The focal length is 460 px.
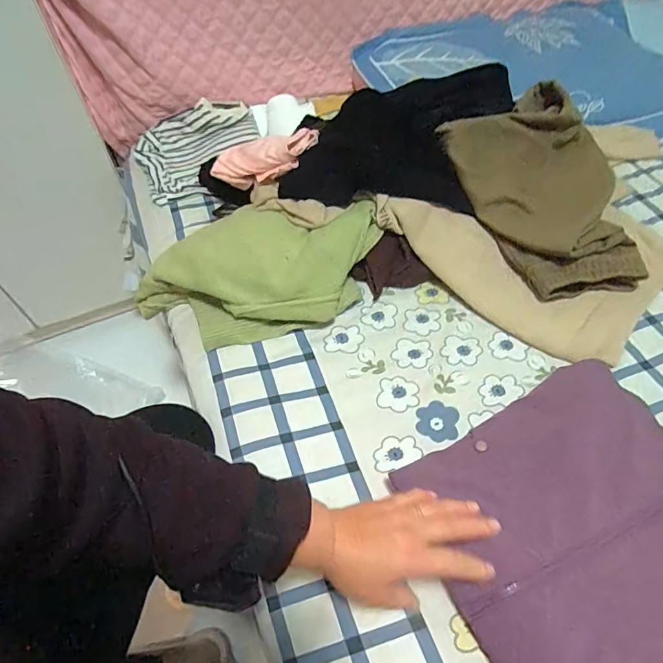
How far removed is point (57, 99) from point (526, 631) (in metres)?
1.092

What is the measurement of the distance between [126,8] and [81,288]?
613 millimetres

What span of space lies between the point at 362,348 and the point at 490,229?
0.284 m

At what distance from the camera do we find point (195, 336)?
0.702 m

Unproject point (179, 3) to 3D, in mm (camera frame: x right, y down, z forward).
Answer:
(-276, -594, 833)

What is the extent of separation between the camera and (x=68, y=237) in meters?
1.062

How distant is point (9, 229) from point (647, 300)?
1.243 meters

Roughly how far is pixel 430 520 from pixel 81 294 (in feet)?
3.426

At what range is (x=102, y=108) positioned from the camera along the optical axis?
3.107 ft

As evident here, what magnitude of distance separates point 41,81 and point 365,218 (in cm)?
64.3

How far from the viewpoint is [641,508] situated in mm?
488

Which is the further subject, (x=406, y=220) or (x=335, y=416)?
(x=406, y=220)

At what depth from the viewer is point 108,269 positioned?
3.643ft

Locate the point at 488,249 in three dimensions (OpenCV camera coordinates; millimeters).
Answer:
(248, -131, 729)

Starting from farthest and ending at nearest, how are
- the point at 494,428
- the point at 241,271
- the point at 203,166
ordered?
the point at 203,166 > the point at 241,271 > the point at 494,428

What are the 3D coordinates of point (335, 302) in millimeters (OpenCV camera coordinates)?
(6, -44, 685)

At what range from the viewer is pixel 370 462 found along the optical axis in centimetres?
57.7

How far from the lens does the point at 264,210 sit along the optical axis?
2.594 feet

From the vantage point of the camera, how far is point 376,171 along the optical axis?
75.0 cm

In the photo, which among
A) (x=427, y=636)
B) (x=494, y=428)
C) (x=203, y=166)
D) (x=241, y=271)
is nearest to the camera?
(x=427, y=636)

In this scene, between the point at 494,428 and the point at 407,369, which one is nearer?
the point at 494,428

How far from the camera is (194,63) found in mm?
918
